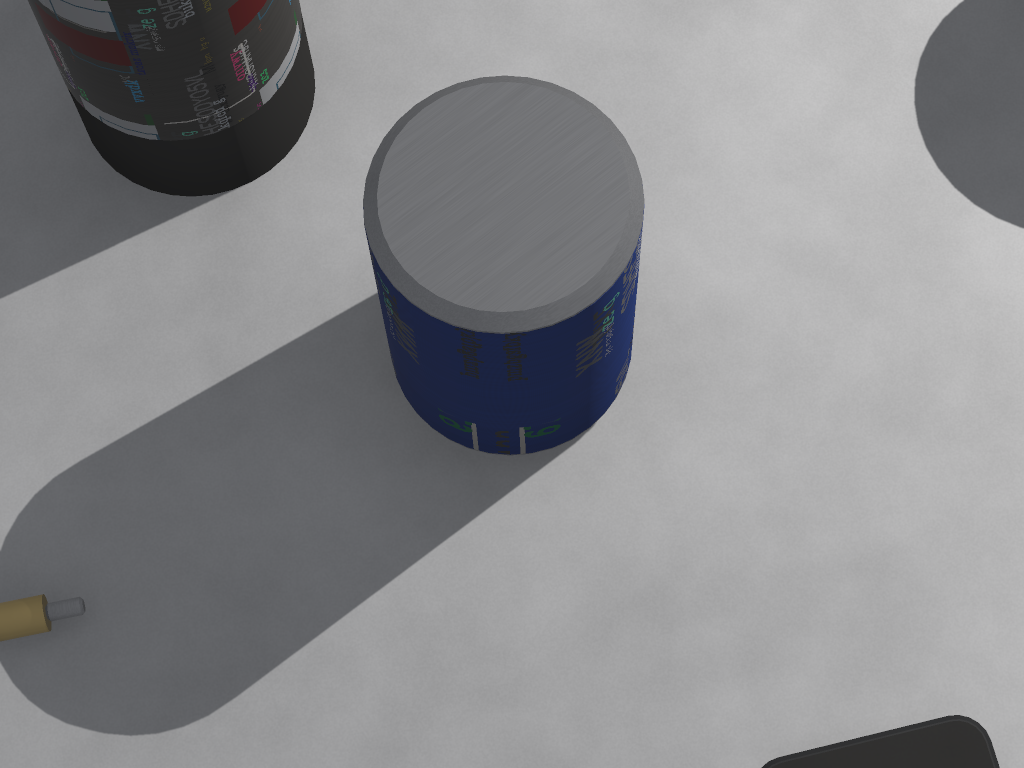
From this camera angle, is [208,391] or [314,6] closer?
[208,391]

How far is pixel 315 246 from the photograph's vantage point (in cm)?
69.0

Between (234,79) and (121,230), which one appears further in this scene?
(121,230)

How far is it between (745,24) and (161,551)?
0.252 metres

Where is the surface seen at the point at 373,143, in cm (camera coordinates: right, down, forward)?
(-4.4, -7.7, 70.1)

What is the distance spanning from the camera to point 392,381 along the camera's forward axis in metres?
0.674

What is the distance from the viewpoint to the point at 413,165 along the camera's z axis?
577 mm

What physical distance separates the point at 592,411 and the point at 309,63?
0.146 m

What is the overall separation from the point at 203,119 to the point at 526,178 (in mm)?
123

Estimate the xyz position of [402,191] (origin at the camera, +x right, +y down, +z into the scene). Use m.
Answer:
(-0.029, -0.050, 0.574)

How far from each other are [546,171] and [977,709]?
20.5cm

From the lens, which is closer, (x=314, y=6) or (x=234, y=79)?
(x=234, y=79)

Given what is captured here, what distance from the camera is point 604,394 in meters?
0.646

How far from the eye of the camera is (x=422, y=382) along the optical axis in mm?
627

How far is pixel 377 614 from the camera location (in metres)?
0.649

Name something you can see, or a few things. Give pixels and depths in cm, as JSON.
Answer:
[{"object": "can", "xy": [506, 260], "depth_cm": 56.7}]

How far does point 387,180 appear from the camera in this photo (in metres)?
0.576

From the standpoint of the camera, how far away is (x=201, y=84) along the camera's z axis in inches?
24.81
